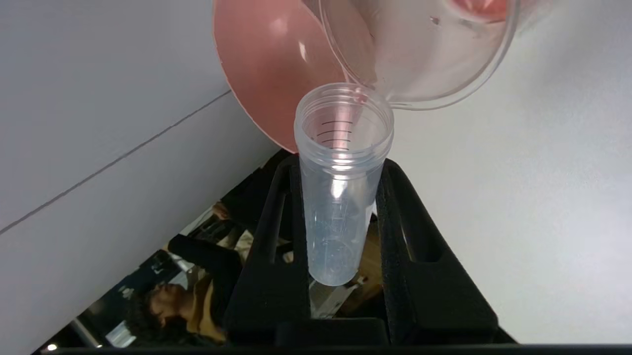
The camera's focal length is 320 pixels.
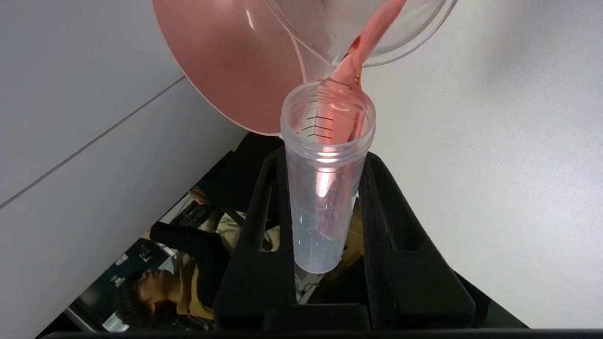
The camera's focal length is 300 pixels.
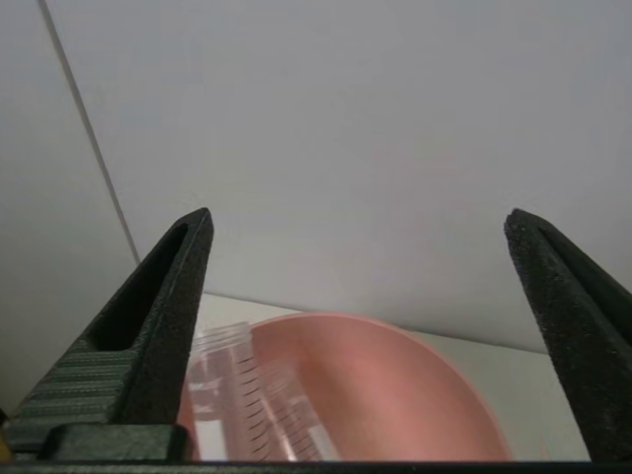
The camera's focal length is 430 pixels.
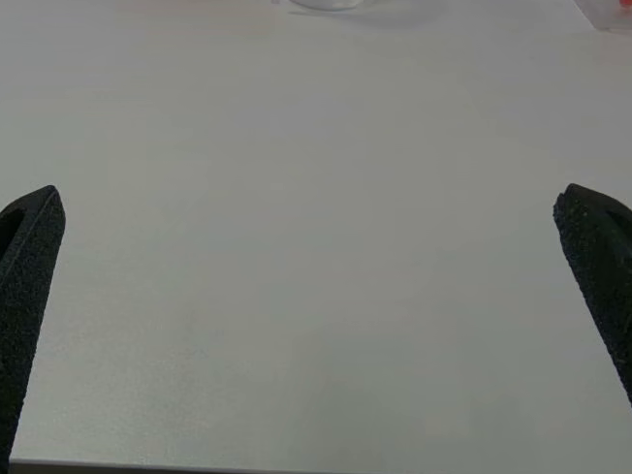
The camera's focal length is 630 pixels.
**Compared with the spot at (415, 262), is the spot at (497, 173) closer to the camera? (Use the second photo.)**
no

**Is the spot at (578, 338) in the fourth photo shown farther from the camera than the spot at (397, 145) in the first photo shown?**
no

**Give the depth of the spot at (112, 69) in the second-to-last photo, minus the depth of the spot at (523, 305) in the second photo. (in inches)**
-3.9 inches

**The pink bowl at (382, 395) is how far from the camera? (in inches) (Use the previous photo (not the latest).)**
9.0 inches

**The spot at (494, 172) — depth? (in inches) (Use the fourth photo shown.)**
13.4 inches

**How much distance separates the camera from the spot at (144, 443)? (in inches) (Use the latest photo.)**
8.6 inches

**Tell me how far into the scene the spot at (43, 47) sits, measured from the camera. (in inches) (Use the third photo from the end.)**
9.7 inches

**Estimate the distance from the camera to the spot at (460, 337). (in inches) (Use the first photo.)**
2.5 inches

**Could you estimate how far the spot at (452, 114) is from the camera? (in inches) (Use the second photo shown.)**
9.2 inches

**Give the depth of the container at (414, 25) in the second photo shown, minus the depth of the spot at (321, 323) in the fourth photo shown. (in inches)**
-2.2 inches

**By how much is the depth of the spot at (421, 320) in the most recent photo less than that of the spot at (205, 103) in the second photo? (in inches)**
10.6 inches

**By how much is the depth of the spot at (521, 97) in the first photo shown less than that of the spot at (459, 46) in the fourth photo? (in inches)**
8.7 inches

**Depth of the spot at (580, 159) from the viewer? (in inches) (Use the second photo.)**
7.8 inches

